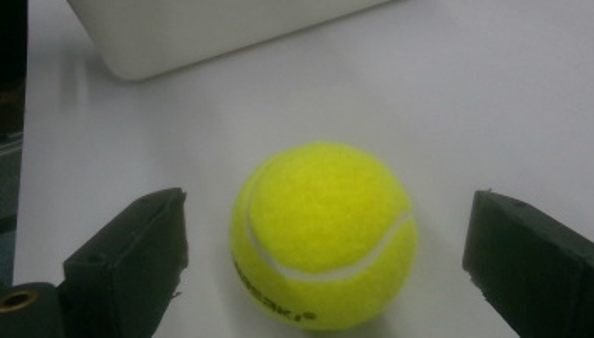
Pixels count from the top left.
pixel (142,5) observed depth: 217mm
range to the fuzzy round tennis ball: 104mm
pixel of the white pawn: No white pawn visible
